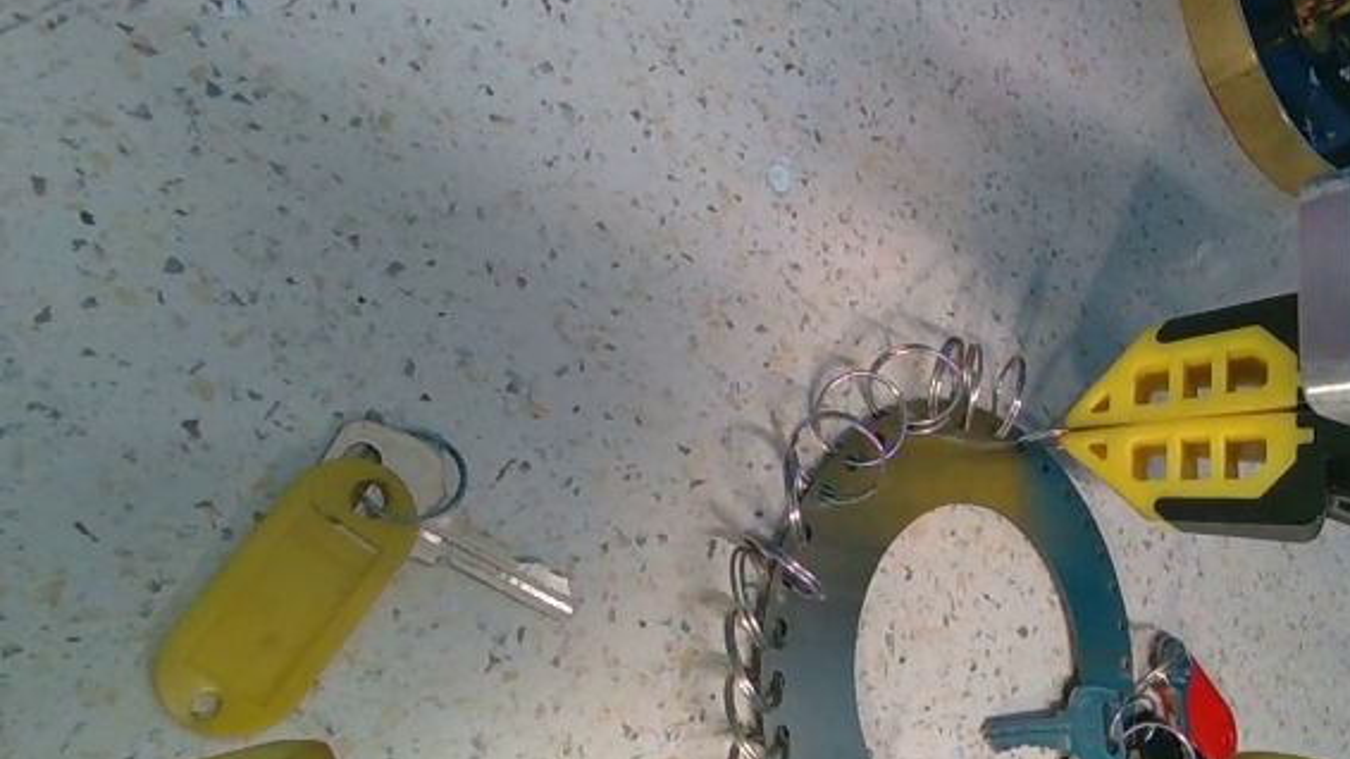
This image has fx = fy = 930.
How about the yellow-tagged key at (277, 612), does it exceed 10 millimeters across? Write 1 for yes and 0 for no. 1
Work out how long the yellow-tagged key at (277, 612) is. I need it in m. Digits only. 0.048
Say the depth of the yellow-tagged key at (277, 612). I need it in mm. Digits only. 146
